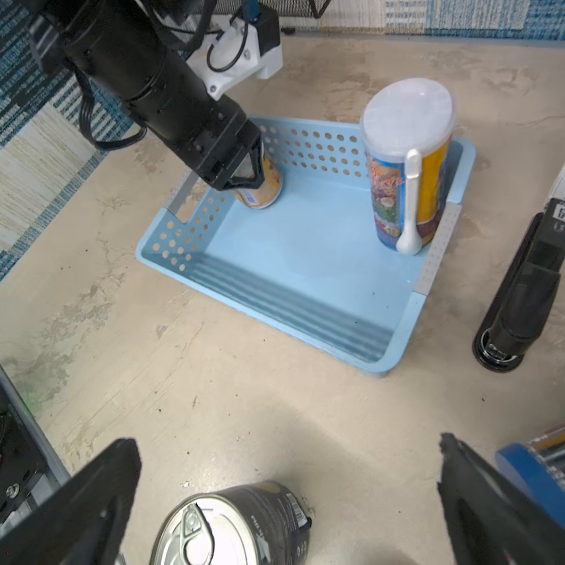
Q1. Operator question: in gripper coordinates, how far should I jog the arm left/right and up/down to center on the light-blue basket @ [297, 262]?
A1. The in-plane displacement from the gripper axis to the light-blue basket @ [297, 262] amounts to 0.9 cm to the right and 6.5 cm down.

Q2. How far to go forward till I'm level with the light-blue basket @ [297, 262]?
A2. In the gripper's forward direction, the gap from the tips to the light-blue basket @ [297, 262] measures 28.9 cm.

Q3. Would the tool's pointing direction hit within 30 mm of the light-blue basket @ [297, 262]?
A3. no

